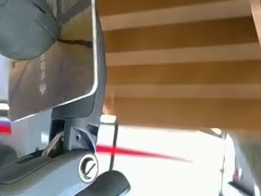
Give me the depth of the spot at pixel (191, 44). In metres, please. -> 0.203 metres
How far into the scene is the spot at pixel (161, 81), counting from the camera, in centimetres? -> 22.6 centimetres
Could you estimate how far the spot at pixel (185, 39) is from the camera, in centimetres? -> 20.4 centimetres
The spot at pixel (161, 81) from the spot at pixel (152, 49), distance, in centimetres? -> 2.2 centimetres
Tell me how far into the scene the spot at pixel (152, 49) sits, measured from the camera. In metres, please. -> 0.212 metres
